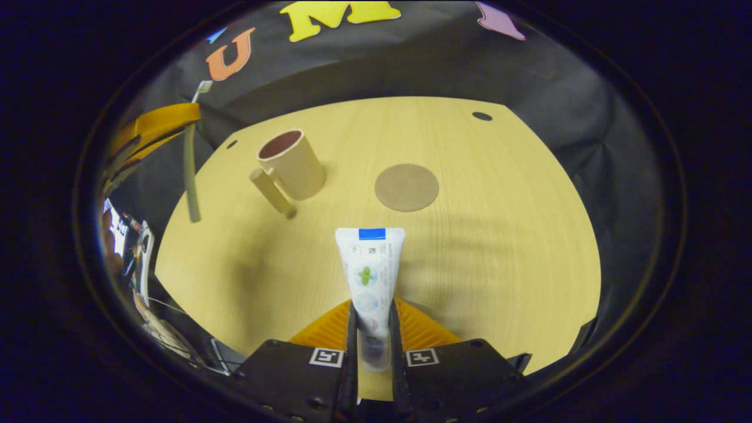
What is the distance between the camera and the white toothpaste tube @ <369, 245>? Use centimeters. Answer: 11.1 cm or so.
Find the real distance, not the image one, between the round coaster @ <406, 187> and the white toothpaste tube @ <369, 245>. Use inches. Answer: Roughly 6.6 in in a straight line.
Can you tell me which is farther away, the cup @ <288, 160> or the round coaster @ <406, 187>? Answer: That would be the round coaster.
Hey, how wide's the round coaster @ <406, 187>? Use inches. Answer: I'd estimate 3.6 in.
